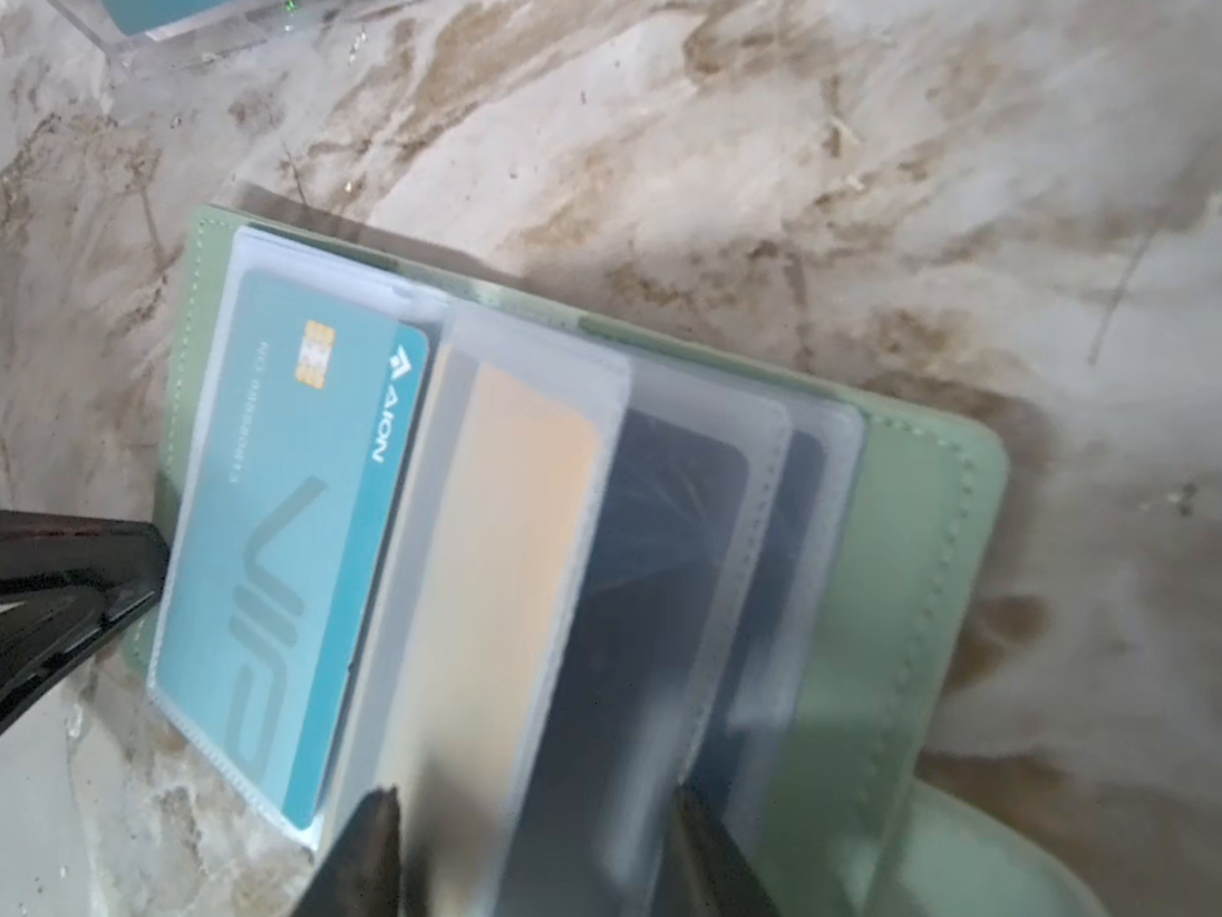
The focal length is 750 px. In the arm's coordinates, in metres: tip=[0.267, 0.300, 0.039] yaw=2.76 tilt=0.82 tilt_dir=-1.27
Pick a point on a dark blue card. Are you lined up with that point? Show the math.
Dark blue card: at (661, 551)
Spot straight below the gripper: (523, 830)
Error right in the image ≈ 0.015 m
Error up in the image ≈ 0.032 m
Image right, in the arm's axes = (cos(yaw), sin(yaw)) = (cos(2.76), sin(2.76)) = (-0.928, 0.372)
Image up, in the arm's axes = (-sin(yaw), cos(yaw)) = (-0.372, -0.928)
Move = error right × image right + error up × image up = 0.015 × (-0.928, 0.372) + 0.032 × (-0.372, -0.928) = (-0.026, -0.024) m
New position = tip + move = (0.267, 0.300) + (-0.026, -0.024) = (0.241, 0.276) m
Distance to move = √((-0.026)² + (-0.024)²) = 0.035 m
Lined up (within 0.02 m)? 0.035 ≥ 0.02, so no
